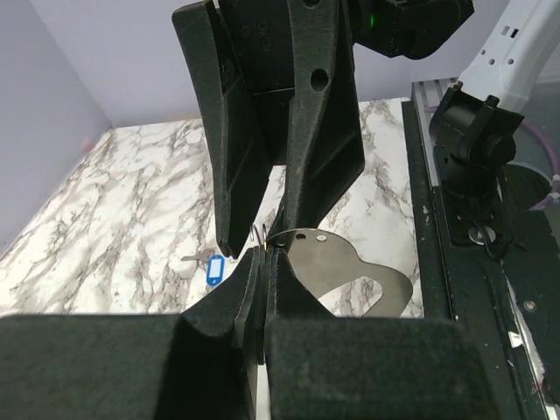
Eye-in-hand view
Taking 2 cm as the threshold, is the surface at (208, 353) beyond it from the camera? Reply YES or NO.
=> YES.
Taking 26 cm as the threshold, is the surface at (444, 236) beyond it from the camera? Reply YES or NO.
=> YES.
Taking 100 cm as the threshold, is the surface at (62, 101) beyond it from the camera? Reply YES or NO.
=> NO.
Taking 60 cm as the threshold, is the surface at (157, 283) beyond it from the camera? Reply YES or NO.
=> NO.
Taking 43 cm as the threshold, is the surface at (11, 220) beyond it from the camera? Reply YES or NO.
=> YES.
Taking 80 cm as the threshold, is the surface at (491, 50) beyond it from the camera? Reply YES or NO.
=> NO.
